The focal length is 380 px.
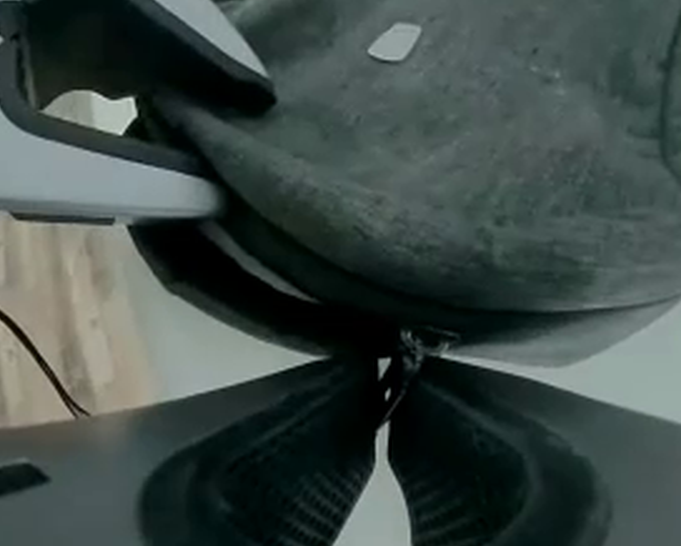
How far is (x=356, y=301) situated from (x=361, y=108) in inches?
2.80

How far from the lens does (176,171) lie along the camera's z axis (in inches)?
4.38

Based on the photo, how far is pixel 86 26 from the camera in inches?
4.02

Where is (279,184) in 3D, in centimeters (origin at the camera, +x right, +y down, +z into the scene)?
(-2.0, -2.7, 11.6)

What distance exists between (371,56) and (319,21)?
36mm

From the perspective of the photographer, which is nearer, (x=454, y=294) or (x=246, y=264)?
(x=454, y=294)

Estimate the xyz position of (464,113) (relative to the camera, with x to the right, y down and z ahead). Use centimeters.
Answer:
(4.2, -5.4, 11.6)

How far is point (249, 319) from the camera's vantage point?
5.19 inches

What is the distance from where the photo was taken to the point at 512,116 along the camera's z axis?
0.361 ft

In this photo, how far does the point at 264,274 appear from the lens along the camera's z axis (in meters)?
0.13

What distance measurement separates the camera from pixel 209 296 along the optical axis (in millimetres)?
138

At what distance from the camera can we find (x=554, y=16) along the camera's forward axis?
0.11 m

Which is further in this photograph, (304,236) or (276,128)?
(276,128)

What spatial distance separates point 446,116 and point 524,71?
3.6cm

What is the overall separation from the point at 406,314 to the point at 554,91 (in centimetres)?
9.2

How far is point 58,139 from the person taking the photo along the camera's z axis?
84mm

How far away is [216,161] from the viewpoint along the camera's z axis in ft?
0.40

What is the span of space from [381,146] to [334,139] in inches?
0.73

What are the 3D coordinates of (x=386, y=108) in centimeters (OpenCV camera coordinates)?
(1.6, -5.9, 12.7)

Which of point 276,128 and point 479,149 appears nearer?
point 479,149

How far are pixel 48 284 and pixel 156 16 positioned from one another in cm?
149.2
